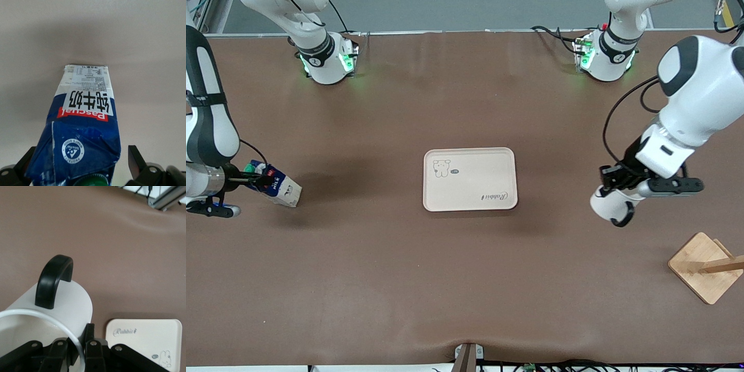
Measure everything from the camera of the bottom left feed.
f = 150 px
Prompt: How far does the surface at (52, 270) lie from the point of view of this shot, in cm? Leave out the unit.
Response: 11.4

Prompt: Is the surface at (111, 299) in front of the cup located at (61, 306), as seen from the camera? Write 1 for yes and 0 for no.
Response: 0

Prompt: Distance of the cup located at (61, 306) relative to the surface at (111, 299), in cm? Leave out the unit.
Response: 39.1

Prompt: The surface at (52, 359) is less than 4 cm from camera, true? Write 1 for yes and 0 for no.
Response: 0

